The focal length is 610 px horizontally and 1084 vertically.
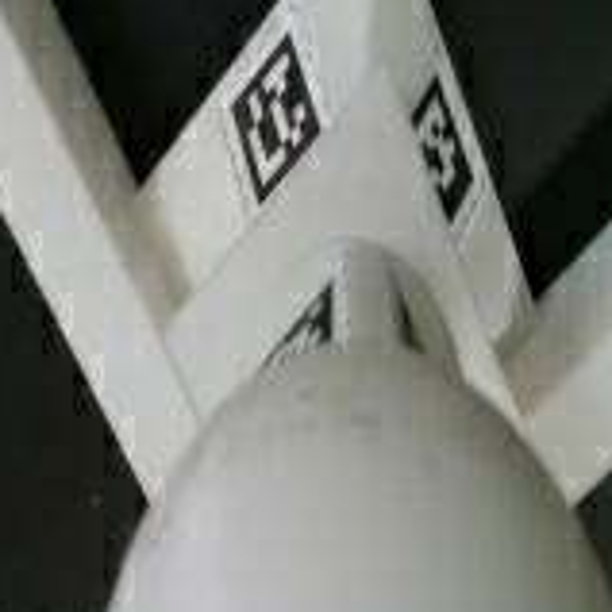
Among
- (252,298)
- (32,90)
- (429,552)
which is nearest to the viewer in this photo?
(429,552)

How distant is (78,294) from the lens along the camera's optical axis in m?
0.160

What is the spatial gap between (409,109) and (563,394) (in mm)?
60

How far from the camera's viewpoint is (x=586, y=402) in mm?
166

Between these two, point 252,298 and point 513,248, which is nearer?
point 252,298

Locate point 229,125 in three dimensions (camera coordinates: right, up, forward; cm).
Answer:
(-2.2, 2.9, 17.2)

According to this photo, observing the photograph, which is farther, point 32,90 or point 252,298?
point 32,90

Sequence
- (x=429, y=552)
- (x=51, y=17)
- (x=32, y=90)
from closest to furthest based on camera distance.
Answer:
(x=429, y=552), (x=32, y=90), (x=51, y=17)

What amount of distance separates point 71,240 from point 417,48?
0.317 ft

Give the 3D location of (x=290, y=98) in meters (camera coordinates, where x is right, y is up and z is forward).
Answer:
(-0.004, 0.032, 0.166)

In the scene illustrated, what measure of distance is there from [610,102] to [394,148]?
3.72 inches

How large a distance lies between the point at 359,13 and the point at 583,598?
121 millimetres

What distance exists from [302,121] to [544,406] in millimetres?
79

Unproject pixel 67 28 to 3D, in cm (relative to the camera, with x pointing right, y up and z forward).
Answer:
(-6.9, 4.5, 17.7)

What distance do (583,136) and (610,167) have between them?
0.010 meters

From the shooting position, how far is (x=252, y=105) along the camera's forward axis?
170mm

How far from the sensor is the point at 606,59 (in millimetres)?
179

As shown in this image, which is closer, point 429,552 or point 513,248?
point 429,552

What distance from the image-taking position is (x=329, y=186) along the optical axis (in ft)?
0.402

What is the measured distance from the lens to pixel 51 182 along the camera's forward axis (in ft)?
0.507

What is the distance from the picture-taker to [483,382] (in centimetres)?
13.1

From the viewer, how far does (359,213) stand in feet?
0.405

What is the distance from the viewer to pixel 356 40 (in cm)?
16.2
